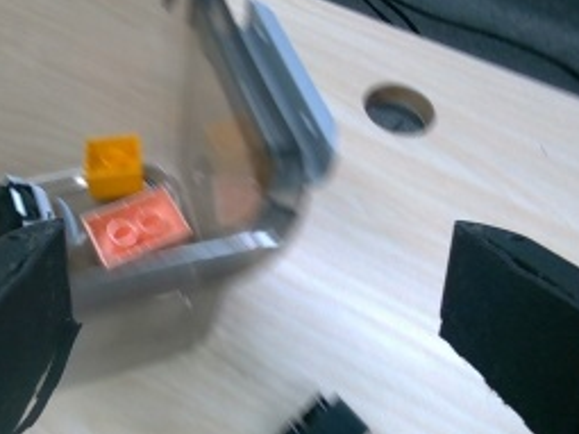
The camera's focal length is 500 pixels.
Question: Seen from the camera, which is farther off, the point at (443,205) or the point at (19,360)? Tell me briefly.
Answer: The point at (443,205) lies farther out.

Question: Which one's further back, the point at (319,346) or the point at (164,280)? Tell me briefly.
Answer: The point at (319,346), it's more distant.

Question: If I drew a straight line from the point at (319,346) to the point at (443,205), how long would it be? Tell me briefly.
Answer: My estimate is 0.12 meters.

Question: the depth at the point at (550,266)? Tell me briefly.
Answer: Around 0.08 meters.

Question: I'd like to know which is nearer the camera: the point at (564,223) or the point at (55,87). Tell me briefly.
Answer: Closer: the point at (55,87)

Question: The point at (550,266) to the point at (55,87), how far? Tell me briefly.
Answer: I'd say 0.24 meters.

